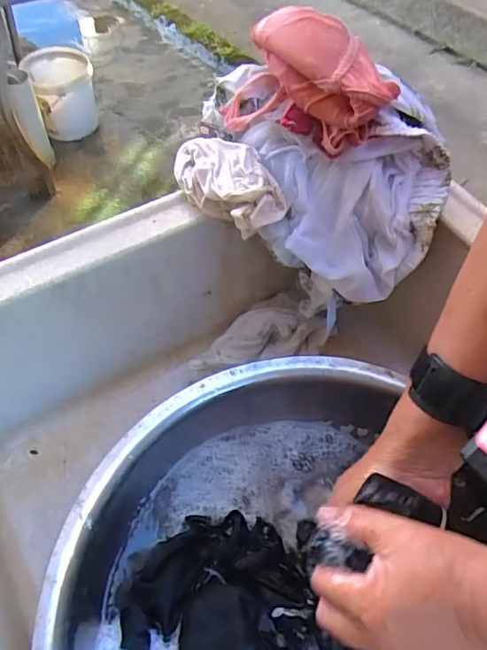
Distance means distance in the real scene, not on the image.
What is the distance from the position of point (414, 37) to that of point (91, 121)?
1580mm

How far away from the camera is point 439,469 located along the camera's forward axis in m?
0.366

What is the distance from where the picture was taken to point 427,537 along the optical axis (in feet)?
0.980

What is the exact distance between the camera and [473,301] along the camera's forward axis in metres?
0.320

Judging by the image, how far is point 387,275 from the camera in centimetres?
45.8

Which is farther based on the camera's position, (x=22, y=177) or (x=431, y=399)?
(x=22, y=177)

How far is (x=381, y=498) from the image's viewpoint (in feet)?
1.113

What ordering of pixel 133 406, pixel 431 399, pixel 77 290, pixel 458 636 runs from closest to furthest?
pixel 458 636
pixel 431 399
pixel 77 290
pixel 133 406

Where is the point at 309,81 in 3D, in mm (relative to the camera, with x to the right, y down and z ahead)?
(51, -188, 395)

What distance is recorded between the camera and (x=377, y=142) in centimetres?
42.5

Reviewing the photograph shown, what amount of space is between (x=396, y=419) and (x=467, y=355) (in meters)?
0.071

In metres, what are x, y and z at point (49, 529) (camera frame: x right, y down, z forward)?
(-0.187, 0.197, 0.496)

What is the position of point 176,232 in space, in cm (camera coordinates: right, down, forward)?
(-6.0, -8.2, 45.8)

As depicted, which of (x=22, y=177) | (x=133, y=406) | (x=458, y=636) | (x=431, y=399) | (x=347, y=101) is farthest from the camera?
(x=22, y=177)

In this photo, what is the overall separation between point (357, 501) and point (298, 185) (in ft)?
0.847

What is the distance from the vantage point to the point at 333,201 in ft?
1.458

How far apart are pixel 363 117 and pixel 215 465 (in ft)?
1.107

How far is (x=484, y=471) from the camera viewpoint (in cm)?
31.6

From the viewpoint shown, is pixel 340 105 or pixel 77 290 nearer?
pixel 340 105

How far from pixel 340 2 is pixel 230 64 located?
28.76 inches

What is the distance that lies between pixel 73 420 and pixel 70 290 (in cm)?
17.3

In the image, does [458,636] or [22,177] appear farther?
[22,177]

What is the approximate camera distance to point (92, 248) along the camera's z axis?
1.453ft
